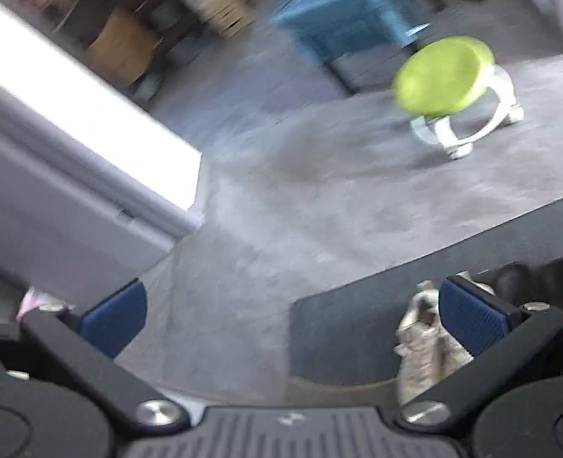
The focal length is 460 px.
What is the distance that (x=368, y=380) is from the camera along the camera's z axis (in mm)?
1134

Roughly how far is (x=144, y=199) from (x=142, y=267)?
13.92 inches

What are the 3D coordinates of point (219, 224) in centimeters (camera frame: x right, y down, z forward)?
(-25.7, -1.7, 189.8)

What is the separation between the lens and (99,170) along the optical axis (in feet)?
5.39

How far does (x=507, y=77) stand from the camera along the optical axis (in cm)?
130.8

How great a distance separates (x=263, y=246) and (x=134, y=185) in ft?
1.88

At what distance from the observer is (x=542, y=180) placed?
1.09 metres

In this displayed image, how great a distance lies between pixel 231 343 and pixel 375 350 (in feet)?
1.79

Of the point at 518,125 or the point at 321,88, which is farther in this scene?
the point at 321,88

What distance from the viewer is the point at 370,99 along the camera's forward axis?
5.521 feet

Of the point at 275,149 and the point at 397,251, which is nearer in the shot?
the point at 397,251

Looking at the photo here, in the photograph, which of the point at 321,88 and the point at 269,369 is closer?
the point at 269,369

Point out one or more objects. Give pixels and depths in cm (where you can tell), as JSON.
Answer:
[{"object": "dark grey floor mat", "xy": [521, 234], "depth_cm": 103.8}, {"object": "green stool", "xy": [447, 86]}]

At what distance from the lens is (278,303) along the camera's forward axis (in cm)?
148.1

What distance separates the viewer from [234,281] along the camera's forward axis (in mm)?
1666

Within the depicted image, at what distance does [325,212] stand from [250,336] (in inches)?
18.91

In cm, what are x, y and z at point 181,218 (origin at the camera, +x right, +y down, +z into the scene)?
(-42.1, -4.2, 191.4)

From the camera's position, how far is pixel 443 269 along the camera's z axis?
3.766 ft
